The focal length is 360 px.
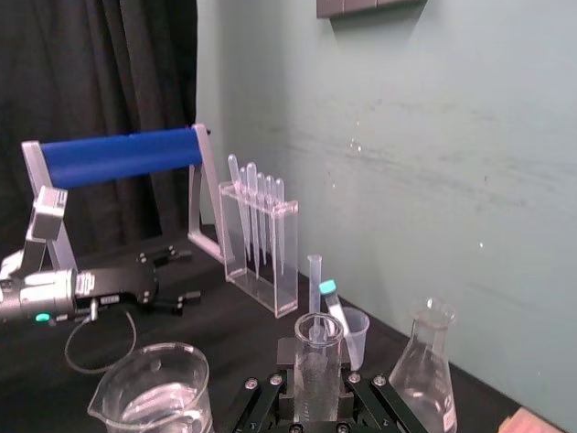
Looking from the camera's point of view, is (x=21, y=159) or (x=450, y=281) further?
(x=21, y=159)

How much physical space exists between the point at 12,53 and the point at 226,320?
3.219 ft

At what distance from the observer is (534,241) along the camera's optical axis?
1.972ft

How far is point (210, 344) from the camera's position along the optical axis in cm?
52.5

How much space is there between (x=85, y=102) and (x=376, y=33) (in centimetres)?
81.9

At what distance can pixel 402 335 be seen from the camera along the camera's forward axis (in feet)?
1.757

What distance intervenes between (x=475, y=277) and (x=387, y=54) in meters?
0.483

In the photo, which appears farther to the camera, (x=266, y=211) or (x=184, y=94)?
(x=184, y=94)

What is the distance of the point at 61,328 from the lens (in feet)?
1.847

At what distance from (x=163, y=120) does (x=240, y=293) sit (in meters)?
0.535

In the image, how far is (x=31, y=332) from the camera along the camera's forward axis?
55.2cm

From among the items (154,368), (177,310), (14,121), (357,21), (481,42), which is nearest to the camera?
(154,368)

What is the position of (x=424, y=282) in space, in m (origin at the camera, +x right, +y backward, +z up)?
(0.304, -0.799, -0.147)

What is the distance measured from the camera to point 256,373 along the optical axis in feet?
1.549

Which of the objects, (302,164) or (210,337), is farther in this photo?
(302,164)

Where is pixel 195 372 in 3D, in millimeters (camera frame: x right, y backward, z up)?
(-90, -344, -150)

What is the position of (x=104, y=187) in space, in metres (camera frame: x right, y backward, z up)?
(-0.553, -1.083, 0.088)

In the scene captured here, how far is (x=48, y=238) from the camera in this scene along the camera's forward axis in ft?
1.202

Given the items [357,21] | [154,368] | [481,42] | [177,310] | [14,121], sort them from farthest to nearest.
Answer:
1. [14,121]
2. [357,21]
3. [481,42]
4. [177,310]
5. [154,368]

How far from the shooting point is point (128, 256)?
2.563 ft

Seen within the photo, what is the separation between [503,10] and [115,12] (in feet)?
2.855

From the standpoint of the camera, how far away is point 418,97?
0.706m

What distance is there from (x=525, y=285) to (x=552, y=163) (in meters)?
0.217
